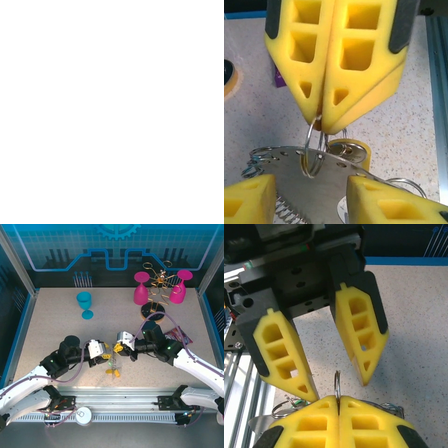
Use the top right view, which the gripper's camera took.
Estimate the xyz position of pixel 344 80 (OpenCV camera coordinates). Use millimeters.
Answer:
(2, -10, 74)

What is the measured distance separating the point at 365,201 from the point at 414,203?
0.58 inches

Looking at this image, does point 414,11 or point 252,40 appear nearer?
point 414,11

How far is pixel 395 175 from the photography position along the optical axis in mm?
311

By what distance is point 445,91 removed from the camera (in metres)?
0.402

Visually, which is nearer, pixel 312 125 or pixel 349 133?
pixel 312 125

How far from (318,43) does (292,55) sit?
12 mm

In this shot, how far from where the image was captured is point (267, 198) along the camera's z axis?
0.083 m

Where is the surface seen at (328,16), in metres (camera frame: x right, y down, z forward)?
(-0.002, -0.032, 0.073)

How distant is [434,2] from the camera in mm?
115

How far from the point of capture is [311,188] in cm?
11.3

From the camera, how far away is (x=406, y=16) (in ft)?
0.223

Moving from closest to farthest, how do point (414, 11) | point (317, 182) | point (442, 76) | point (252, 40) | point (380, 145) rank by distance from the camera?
point (414, 11), point (317, 182), point (380, 145), point (442, 76), point (252, 40)

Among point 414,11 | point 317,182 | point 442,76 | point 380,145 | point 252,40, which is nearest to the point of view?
point 414,11

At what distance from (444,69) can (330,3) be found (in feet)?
1.380

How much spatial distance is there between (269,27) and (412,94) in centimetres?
36.1

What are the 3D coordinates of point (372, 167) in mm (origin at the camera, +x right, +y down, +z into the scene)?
(50, 77, 322)

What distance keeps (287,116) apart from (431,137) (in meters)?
0.234

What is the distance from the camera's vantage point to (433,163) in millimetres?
317

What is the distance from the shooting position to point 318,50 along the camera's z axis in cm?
7.5

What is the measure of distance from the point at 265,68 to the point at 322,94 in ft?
1.514

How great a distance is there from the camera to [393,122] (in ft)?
1.208

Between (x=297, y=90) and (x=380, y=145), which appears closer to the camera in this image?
(x=297, y=90)
